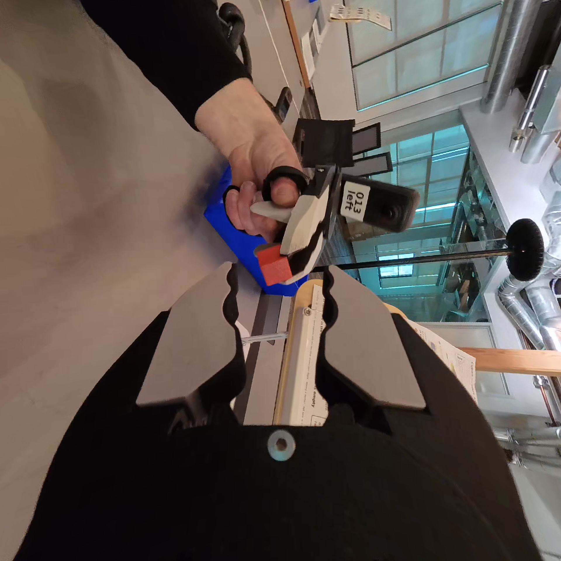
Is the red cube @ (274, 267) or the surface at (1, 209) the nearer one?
The red cube @ (274, 267).
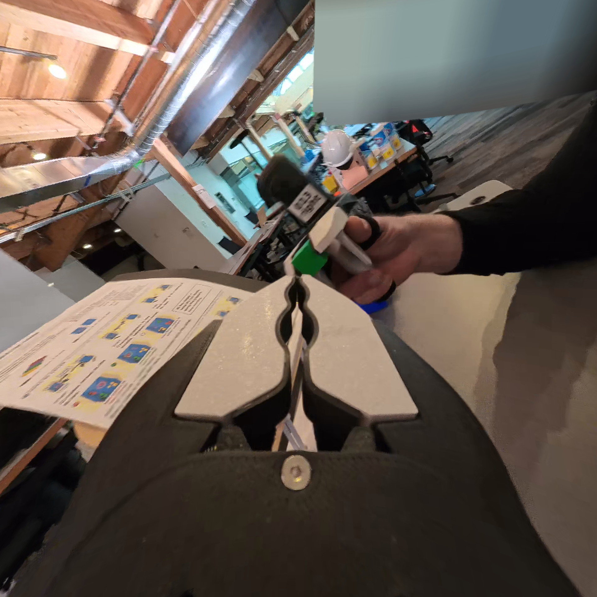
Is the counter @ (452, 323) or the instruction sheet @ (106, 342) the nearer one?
The instruction sheet.
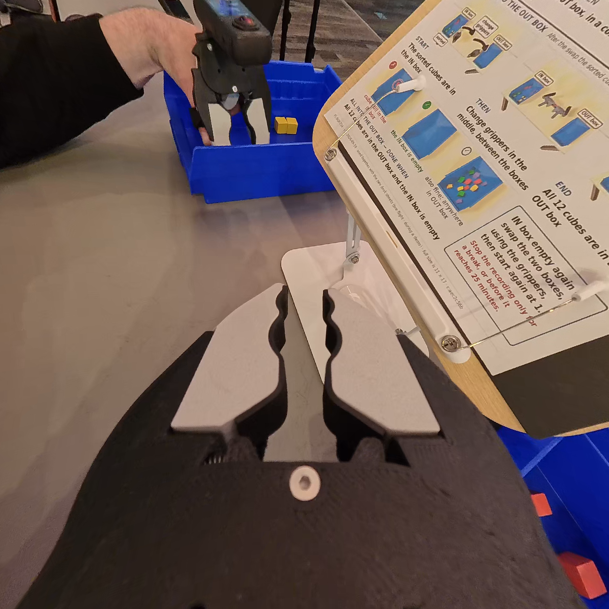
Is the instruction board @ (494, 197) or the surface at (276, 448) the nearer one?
The instruction board @ (494, 197).
